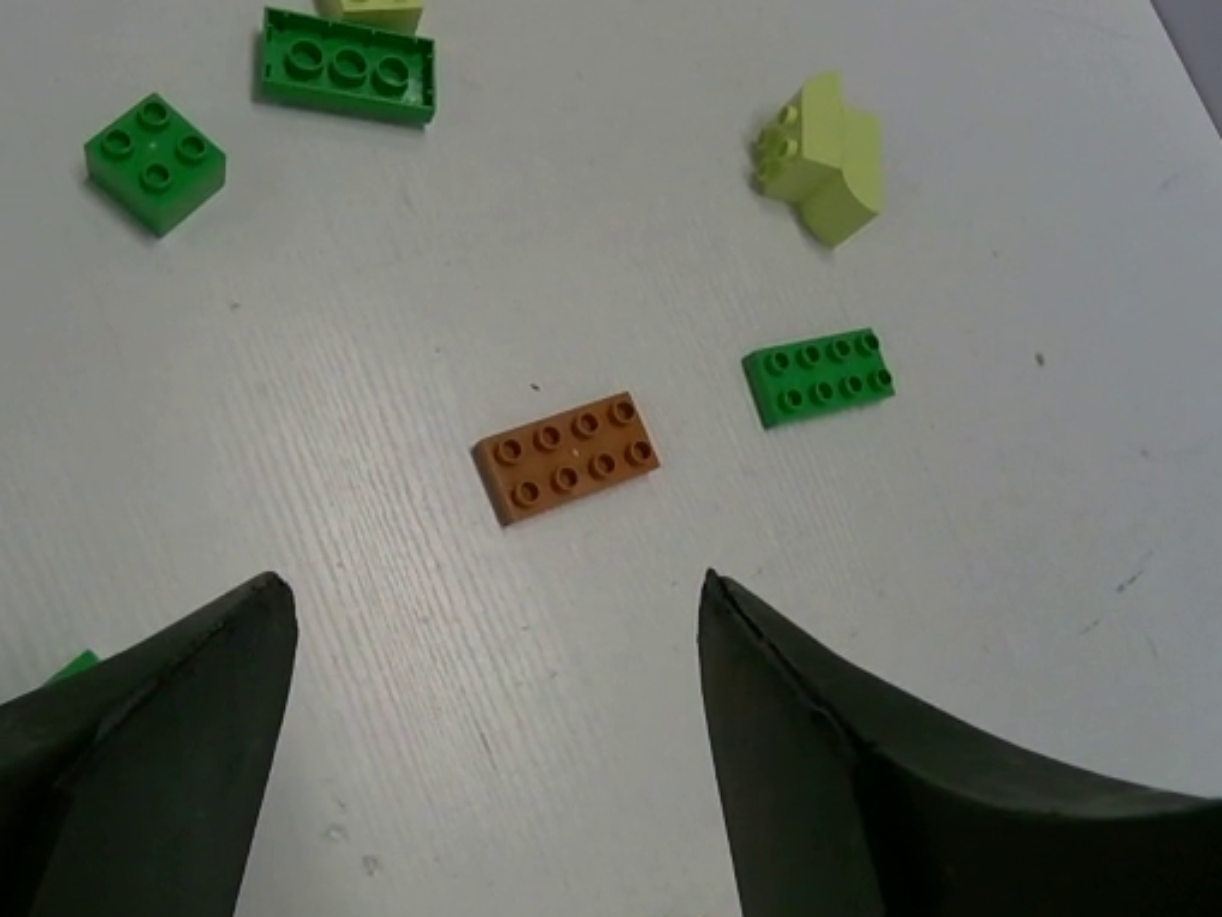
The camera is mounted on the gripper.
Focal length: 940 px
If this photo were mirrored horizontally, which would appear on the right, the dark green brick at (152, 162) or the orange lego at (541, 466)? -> The dark green brick.
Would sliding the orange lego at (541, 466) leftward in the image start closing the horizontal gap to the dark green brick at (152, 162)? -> Yes.
